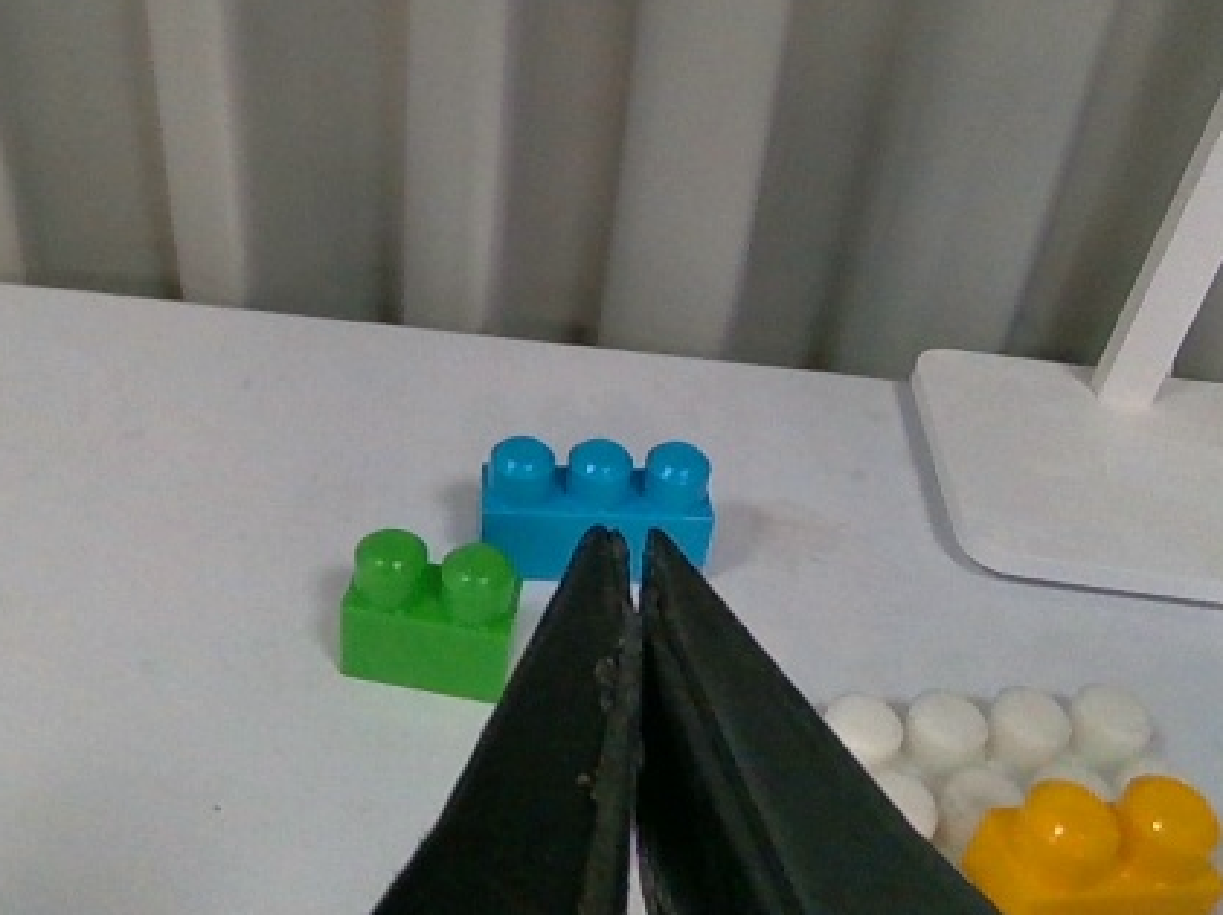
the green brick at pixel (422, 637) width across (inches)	2.5
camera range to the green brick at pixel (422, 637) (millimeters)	423
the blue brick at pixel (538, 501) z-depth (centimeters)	47.1
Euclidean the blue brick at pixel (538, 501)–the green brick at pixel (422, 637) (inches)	3.1
